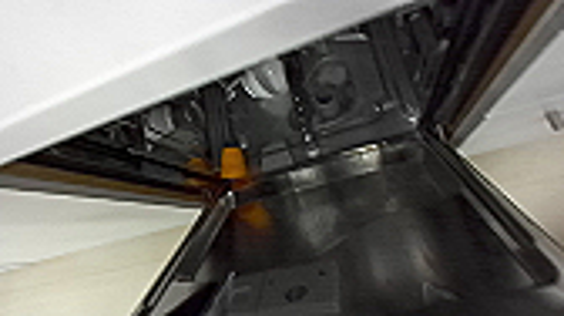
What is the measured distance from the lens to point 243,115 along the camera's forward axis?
1.007m

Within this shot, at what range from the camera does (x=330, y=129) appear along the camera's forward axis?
889mm

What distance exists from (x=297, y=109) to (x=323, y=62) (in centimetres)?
16.8

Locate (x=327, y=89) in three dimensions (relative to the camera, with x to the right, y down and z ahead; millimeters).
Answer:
(140, -209, 920)

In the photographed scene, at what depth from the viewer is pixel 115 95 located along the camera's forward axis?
0.195 metres

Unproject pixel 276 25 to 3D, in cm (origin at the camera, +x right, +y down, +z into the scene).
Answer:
(-0.2, -6.9, 15.8)

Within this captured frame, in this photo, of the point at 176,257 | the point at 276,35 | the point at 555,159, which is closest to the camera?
the point at 276,35

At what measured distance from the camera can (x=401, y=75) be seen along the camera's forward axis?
0.807 meters

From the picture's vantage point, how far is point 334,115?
35.26 inches

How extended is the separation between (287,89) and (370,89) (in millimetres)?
258

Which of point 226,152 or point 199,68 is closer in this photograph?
point 199,68

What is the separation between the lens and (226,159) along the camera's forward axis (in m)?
0.845

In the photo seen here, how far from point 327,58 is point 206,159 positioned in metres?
0.479

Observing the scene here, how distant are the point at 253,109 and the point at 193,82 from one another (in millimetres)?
816

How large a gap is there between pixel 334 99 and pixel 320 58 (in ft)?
0.477

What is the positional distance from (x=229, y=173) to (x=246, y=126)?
0.201m

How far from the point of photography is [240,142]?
98.1cm

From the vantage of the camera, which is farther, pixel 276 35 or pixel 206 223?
pixel 206 223

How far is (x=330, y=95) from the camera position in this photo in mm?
910

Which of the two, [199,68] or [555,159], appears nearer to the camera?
[199,68]

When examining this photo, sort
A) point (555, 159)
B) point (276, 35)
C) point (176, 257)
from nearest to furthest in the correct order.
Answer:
point (276, 35) < point (176, 257) < point (555, 159)

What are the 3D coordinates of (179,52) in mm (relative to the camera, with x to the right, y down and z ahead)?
(-57, -59, 169)

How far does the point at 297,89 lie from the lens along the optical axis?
0.958 m
